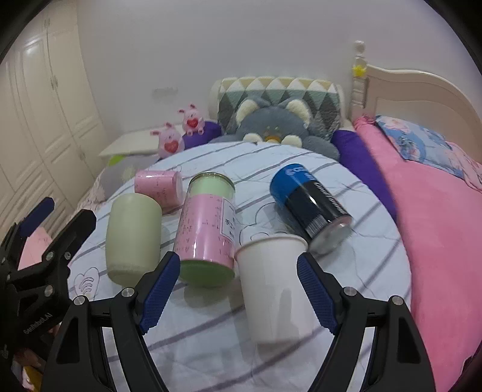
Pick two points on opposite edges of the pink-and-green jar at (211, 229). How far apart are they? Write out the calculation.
Physical size ≈ 6.2 cm
Edge pixels: (177, 228), (235, 231)
Size in the image = √((235 - 177)² + (231 - 228)²) = 58 px
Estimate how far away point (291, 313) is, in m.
0.118
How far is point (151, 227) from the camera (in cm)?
20.7
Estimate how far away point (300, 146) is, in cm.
74.6
